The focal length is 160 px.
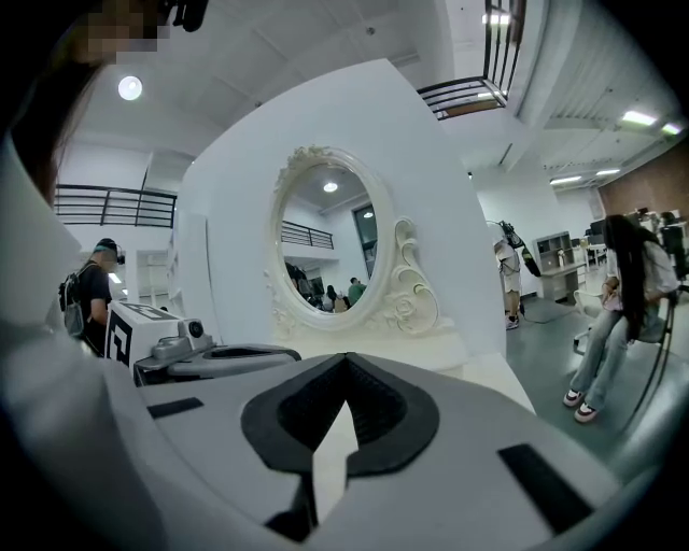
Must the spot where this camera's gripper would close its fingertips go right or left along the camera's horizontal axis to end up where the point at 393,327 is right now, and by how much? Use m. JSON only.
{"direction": "right", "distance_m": 0.138}

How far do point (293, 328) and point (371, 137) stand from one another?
76.8cm

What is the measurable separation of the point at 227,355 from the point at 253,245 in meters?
0.752

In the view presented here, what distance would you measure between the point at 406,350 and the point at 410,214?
0.359m

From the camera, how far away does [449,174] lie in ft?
1.231

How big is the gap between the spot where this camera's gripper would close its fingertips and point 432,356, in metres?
0.301

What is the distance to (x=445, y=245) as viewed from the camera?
0.391 meters

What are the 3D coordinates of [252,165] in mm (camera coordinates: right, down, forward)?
(-547, -628, 757)

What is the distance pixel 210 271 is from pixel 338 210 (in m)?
1.264

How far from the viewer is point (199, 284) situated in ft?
3.476

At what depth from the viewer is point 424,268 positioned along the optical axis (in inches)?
16.05

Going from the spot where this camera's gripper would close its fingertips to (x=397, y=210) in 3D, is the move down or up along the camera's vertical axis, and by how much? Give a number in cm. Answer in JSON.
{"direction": "up", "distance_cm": 23.1}

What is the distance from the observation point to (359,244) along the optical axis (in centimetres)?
52.8

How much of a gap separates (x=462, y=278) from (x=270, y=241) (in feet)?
2.363

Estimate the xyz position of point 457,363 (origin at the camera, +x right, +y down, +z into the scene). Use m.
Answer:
(0.210, 0.172, 0.255)

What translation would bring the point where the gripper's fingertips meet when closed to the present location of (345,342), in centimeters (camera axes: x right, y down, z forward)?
(-0.1, 17.6, 41.1)

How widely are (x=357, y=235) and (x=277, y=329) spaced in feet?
1.706

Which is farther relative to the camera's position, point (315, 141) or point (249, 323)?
point (249, 323)

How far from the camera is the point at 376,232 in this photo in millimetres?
477

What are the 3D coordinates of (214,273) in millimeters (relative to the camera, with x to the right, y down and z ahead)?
(-1044, -1, 1075)

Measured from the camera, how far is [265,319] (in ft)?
2.428

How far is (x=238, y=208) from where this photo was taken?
832mm

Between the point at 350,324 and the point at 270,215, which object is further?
the point at 270,215

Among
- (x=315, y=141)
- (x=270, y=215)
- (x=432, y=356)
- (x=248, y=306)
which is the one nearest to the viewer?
(x=432, y=356)

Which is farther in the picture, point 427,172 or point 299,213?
point 299,213

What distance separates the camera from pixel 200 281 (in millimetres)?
1069

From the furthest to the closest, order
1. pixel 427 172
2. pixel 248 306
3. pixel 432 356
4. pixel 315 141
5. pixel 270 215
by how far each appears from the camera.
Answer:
pixel 248 306, pixel 270 215, pixel 315 141, pixel 427 172, pixel 432 356
